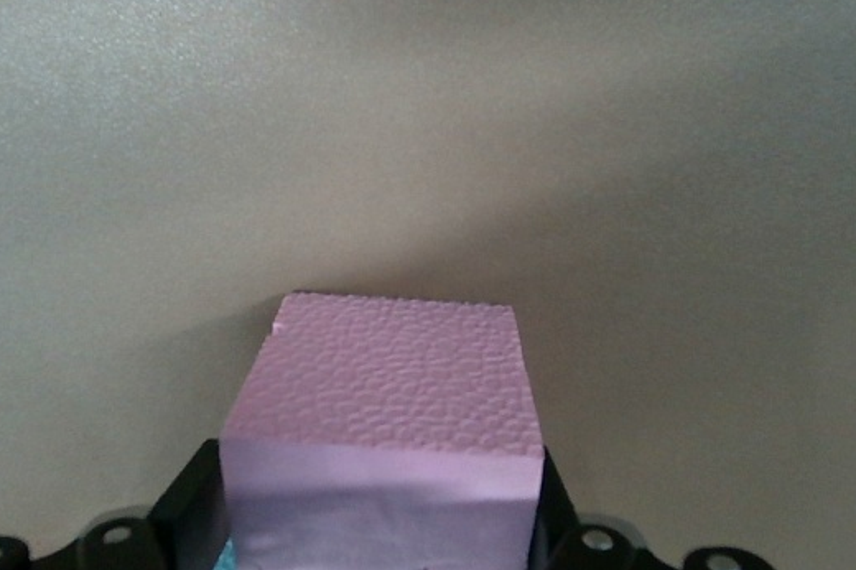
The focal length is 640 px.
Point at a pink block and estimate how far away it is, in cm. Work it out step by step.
Pixel: (382, 450)
Edge pixels: (223, 464), (540, 464)
Span in pixels = 540 − 223 = 317 px
Real span ≈ 5.9 cm
Distance = focal length × real span / span in pixels = 640 × 5.9 / 317 = 11.9 cm
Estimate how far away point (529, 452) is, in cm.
11.7
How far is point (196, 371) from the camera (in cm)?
18.1
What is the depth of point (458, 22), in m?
0.143
